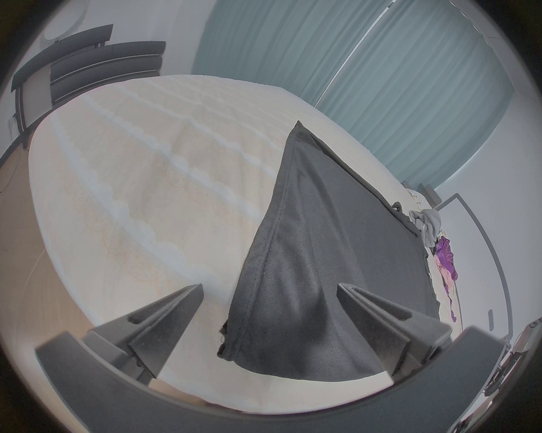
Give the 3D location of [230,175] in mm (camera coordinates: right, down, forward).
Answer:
(-45, -46, 156)

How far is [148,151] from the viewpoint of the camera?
0.121 m

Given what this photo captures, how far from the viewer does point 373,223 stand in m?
0.245

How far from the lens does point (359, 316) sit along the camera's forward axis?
64 mm

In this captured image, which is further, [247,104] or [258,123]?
[247,104]

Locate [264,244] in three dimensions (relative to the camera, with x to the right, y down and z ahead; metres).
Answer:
(-0.005, 0.025, 0.128)

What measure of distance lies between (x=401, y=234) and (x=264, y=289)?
0.398 metres

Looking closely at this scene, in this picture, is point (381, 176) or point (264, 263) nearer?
point (264, 263)

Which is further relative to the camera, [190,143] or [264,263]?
[190,143]

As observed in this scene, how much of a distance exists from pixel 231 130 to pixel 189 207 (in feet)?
0.537

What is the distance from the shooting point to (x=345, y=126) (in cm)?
121.9

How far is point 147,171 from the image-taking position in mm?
111

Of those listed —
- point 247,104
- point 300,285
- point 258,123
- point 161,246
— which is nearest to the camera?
point 161,246

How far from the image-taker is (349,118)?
45.65 inches

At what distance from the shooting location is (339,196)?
9.14 inches

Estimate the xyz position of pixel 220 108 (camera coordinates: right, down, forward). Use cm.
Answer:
(-10.3, -22.2, 24.7)

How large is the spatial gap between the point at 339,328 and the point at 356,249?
0.343 feet

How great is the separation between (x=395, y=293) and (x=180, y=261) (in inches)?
11.15

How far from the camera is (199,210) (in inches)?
4.68

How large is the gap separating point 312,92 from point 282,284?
5.423ft

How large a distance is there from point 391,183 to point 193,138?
986 mm

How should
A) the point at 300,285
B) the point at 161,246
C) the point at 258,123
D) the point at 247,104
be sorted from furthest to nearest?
the point at 247,104, the point at 258,123, the point at 300,285, the point at 161,246

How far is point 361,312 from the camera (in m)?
0.063
